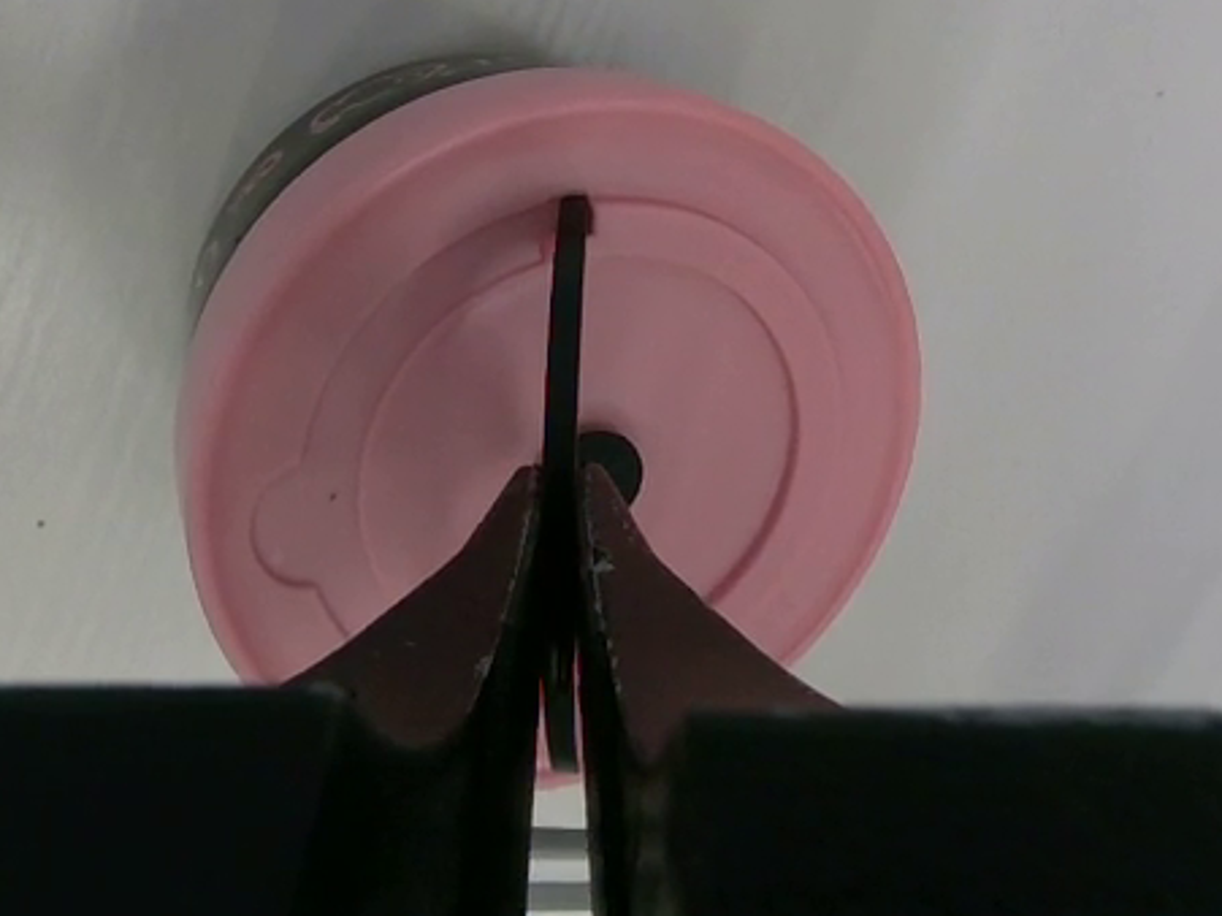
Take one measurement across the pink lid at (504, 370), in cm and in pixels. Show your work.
Real size ≈ 12.0 cm
Edge pixels: (184, 383), (918, 355)
Size in pixels = √((918 − 184)² + (383 − 355)²) = 735 px
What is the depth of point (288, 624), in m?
0.164
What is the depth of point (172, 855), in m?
0.031
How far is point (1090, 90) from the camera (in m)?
0.279
